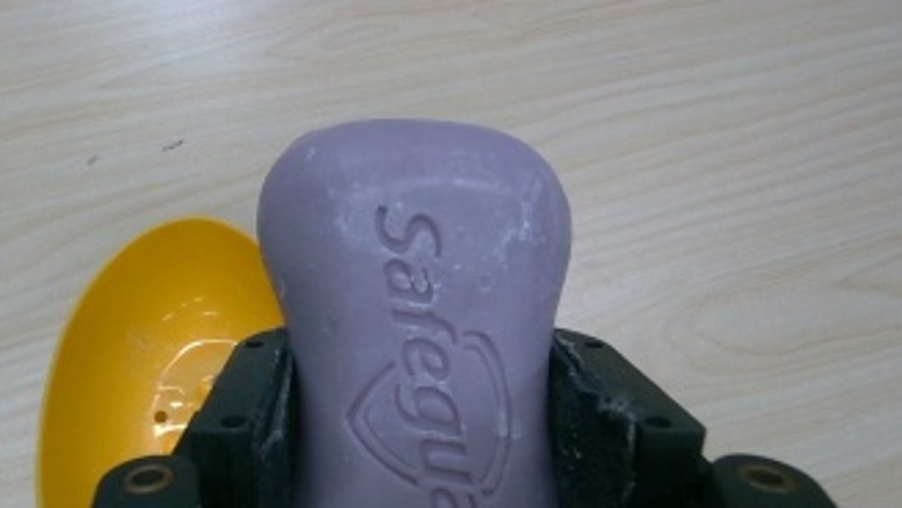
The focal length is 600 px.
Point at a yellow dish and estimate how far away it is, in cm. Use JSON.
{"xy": [177, 299], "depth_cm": 18.7}
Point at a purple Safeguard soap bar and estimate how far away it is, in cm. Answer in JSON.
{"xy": [415, 208], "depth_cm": 7.9}
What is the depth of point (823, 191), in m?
0.268
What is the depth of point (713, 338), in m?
0.240
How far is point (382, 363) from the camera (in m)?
0.078
